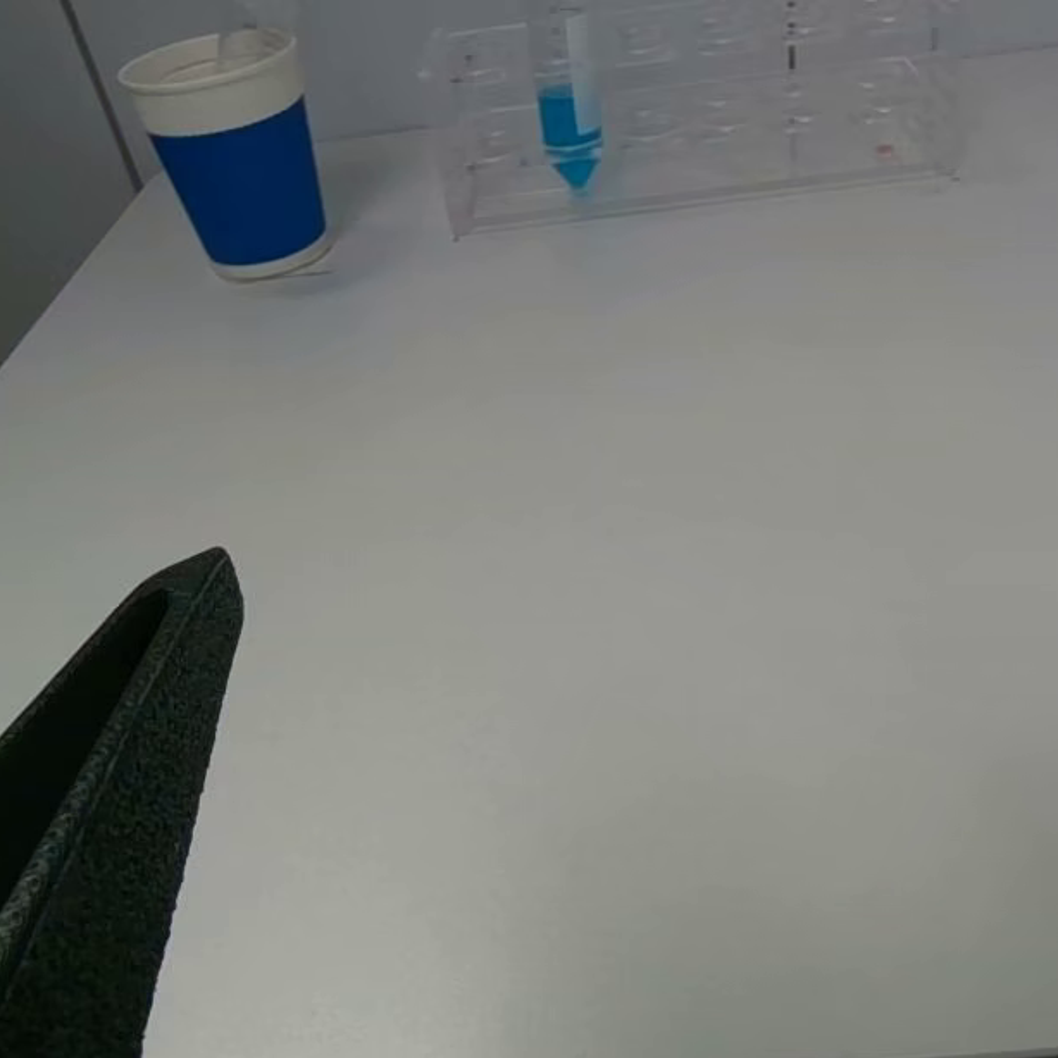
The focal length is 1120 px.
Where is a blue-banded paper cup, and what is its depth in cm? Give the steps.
Location: (221, 114)
Edge pixels: (166, 168), (310, 144)
Size in pixels = √((310 - 166)² + (168 - 144)²) = 146 px
Physical size ≈ 6.3 cm
Depth = focal length · physical size / size in pixels = 1120 · 6.3 / 146 = 48.3 cm
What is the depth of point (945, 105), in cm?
52.9
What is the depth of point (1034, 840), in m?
0.24
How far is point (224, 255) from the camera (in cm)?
50.7
